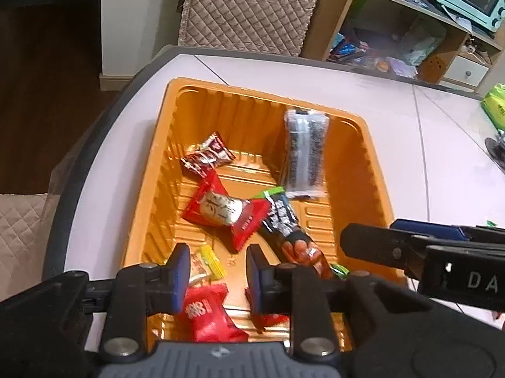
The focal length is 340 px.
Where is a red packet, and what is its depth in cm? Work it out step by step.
Location: (211, 206)
Edge pixels: (196, 191), (257, 228)
Apparent size = sqrt((257 - 196)**2 + (228 - 191)**2) = 71 px
Real size ~ 6.4 cm
Depth = focal length * real size / apparent size = 340 * 6.4 / 71 = 30.6 cm
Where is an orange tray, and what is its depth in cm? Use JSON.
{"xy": [197, 109], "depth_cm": 33.5}
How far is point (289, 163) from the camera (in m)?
0.33
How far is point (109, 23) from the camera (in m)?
1.25
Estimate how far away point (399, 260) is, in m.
0.14
